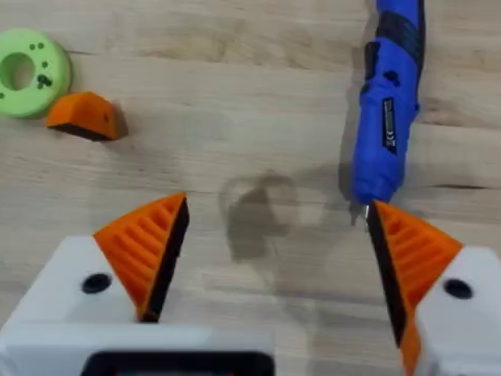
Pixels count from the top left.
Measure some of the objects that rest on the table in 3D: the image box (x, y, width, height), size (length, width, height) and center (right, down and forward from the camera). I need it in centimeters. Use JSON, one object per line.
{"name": "orange plastic wedge", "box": [47, 92, 72, 49], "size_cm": [3.7, 2.7, 8.8], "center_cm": [-14.5, -6.3, 35.1]}

